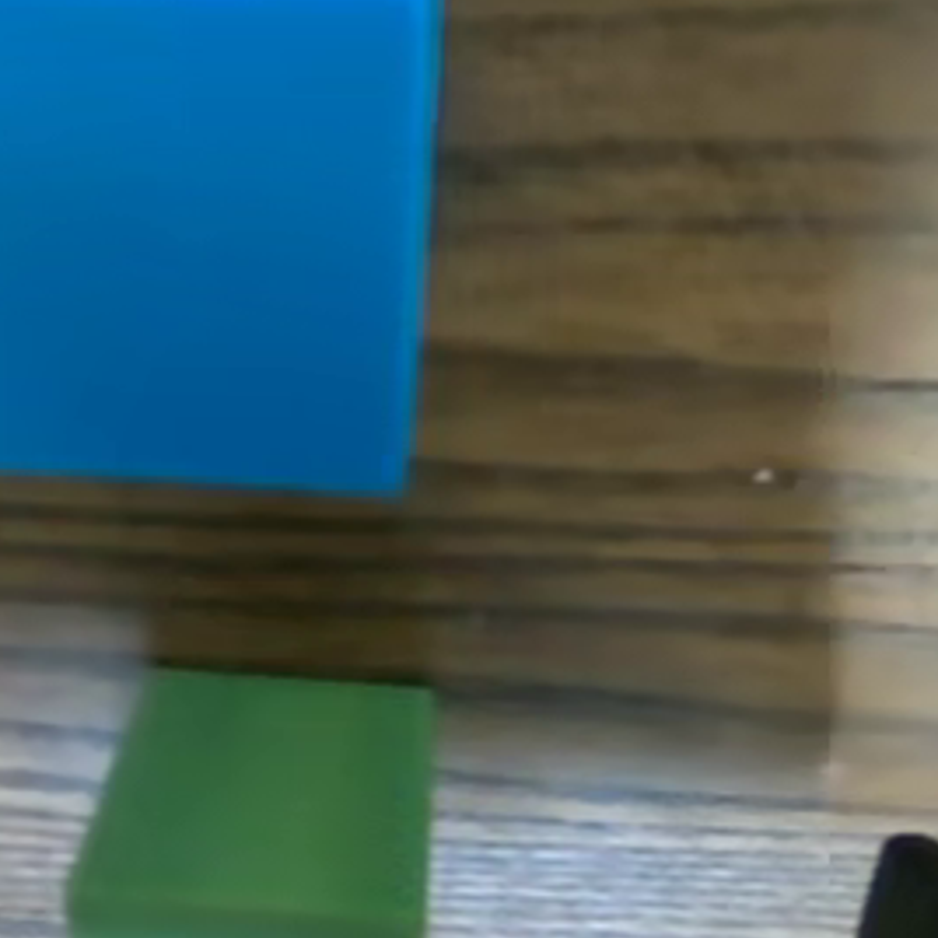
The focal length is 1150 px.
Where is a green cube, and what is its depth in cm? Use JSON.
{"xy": [260, 894], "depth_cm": 8.3}
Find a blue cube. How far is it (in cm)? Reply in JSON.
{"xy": [166, 215], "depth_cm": 5.9}
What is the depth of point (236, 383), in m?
0.063
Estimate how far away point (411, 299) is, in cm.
6.1
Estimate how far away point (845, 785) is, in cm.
10.6
